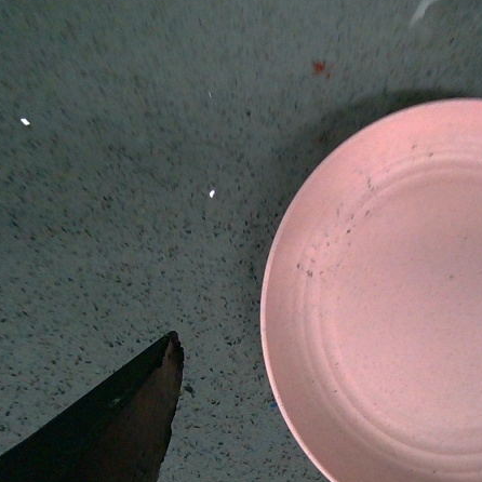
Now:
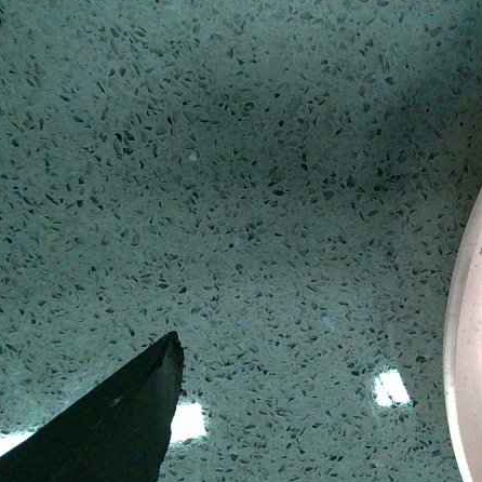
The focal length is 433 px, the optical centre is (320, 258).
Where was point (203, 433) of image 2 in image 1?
hidden
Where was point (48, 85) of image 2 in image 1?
[67, 172]
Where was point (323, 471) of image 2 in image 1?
[205, 409]
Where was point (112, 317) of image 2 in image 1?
[83, 299]
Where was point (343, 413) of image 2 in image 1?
[219, 368]
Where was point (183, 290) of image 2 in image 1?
[127, 285]
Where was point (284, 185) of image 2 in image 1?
[190, 227]
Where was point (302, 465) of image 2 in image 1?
[191, 403]
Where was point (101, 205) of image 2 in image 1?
[86, 235]
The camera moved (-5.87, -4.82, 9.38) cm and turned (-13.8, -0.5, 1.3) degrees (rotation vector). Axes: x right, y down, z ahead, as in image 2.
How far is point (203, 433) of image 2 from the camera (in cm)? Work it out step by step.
In image 1: hidden, so can't triangulate
Depth by eye ≈ 14.1 cm
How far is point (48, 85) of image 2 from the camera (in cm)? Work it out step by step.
In image 1: (67, 172)
Lens distortion: small
With the camera's turn undone = (67, 172) rotated by (13.8, 0.5, -1.3) degrees = (49, 63)
Shift in y = 63 − 85 = -22 px
Pixels from centre = 63 − 258 = -195 px
Depth = (focal length × move down − pixels from centre × move ahead) ÷ shift = (433 × (-4.82) − (-195) × 9.38) ÷ (-22) = (-2087.06 − (-1829.1)) ÷ (-22) = -257.96 ÷ (-22) = 11.7 cm
